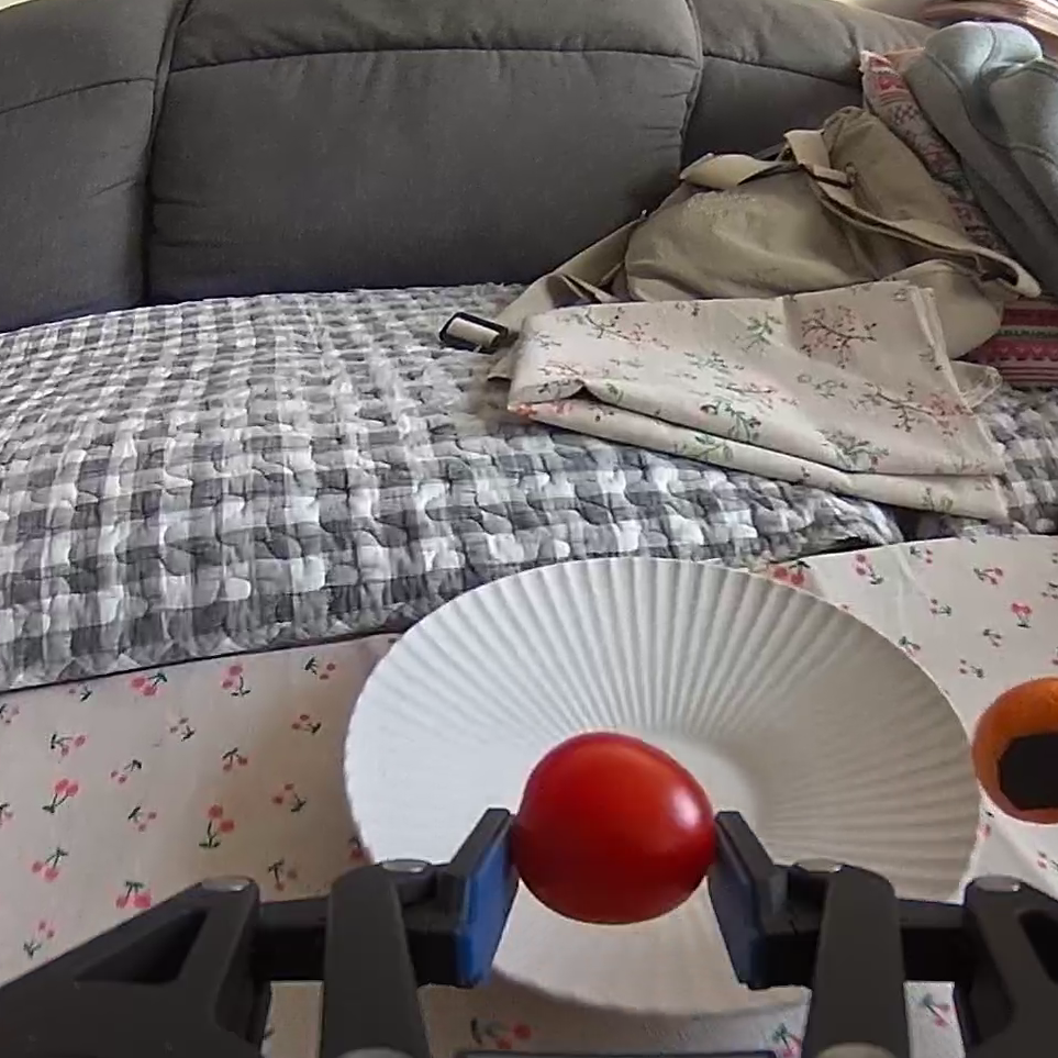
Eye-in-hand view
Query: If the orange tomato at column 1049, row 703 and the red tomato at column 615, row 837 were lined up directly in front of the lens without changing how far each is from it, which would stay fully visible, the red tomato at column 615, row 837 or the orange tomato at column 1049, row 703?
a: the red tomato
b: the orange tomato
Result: a
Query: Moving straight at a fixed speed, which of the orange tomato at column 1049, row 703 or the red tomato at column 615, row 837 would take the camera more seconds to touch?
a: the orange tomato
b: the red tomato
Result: a
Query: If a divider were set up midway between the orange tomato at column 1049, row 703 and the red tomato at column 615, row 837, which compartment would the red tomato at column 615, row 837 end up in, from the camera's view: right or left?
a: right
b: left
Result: b
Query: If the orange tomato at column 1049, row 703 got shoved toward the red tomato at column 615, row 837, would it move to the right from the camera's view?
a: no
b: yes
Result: a
